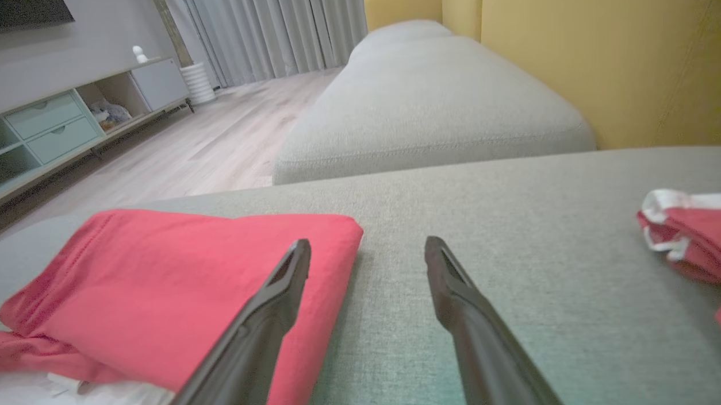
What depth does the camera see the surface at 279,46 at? 3341mm
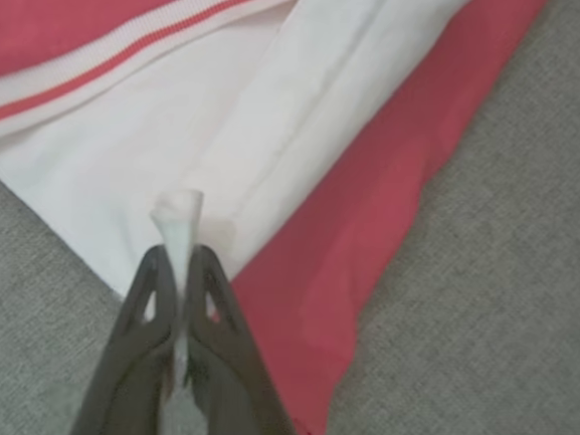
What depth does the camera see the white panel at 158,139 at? 135mm
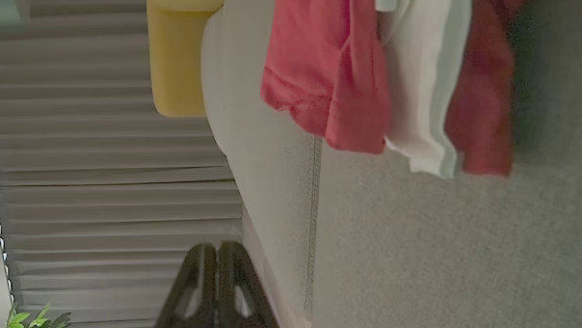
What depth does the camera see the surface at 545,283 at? 157mm
